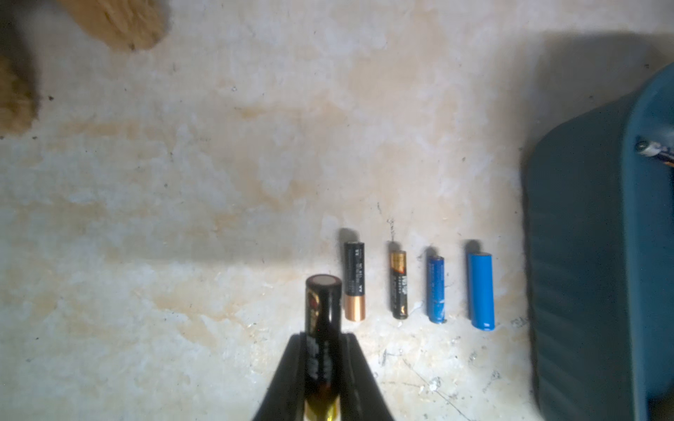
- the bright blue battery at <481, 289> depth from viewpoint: 16 centimetres
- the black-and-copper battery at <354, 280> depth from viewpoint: 15 centimetres
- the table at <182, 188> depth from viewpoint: 16 centimetres
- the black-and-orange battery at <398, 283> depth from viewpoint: 16 centimetres
